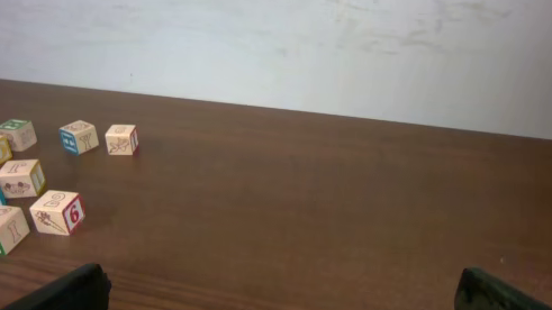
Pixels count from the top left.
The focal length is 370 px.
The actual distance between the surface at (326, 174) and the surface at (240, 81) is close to 25.5 centimetres.
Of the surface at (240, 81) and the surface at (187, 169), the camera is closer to the surface at (187, 169).
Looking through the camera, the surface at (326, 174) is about 45.6 centimetres away.
